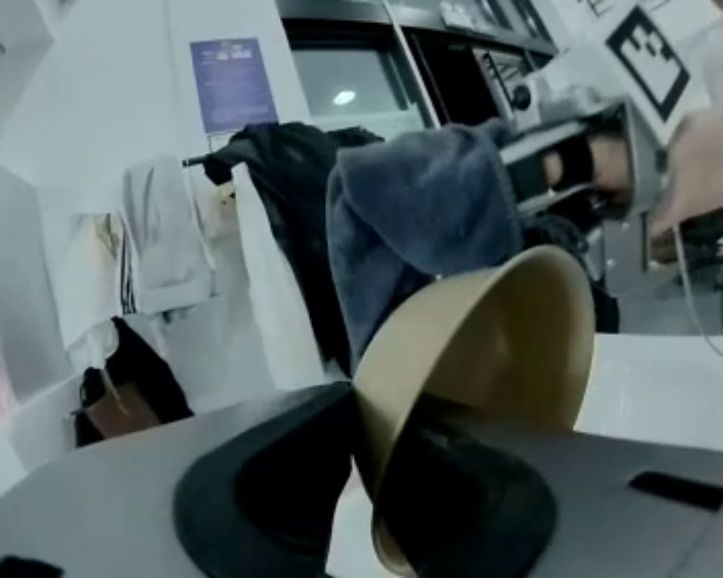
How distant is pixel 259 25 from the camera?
103.3 centimetres

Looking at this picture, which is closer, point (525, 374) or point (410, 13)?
point (525, 374)

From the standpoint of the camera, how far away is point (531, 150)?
0.136 meters

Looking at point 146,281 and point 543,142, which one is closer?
point 543,142

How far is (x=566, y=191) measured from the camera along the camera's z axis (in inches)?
5.46

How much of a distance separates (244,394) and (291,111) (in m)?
1.104

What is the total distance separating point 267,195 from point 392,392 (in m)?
0.760

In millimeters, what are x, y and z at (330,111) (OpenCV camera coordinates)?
(-180, -1060, 1650)

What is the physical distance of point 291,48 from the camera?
1.541 meters

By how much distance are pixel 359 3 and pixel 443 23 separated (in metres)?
0.776

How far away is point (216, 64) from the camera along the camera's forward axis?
3.155ft

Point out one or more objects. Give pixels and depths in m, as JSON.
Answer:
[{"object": "bowl", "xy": [490, 353], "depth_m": 0.135}]

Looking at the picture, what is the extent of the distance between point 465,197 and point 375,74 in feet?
7.208

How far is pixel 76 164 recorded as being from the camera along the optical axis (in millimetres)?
769

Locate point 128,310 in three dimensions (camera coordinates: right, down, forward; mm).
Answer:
(-549, 68, 628)

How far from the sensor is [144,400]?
0.687 m

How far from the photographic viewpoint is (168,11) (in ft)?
2.807

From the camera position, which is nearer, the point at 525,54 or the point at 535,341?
the point at 535,341
